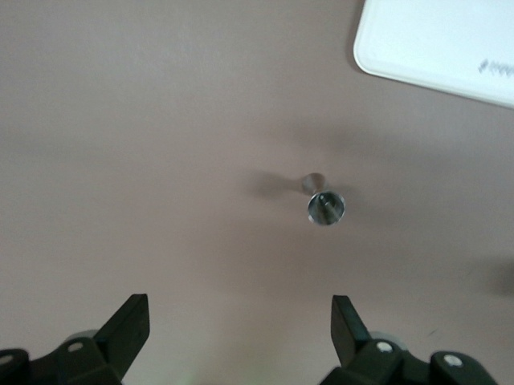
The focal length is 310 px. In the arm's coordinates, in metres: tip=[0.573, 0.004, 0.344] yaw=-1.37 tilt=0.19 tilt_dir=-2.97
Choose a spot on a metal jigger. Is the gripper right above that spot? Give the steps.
Metal jigger: at (325, 208)
Spot straight below the gripper: (253, 175)
Error right in the picture ≈ 0.094 m
Error up in the picture ≈ -0.021 m
Picture right, in the arm's axes = (cos(yaw), sin(yaw)) = (cos(-1.37), sin(-1.37)) = (0.199, -0.980)
Picture up, in the arm's axes = (-sin(yaw), cos(yaw)) = (0.980, 0.199)
Move = error right × picture right + error up × picture up = 0.094 × (0.199, -0.980) + (-0.021) × (0.980, 0.199) = (-0.002, -0.096) m
Target = tip + move = (0.573, 0.004) + (-0.002, -0.096) = (0.571, -0.092) m
Distance to move = √((-0.002)² + (-0.096)²) = 0.096 m
Lined up (within 0.02 m)? 0.096 ≥ 0.02, so no
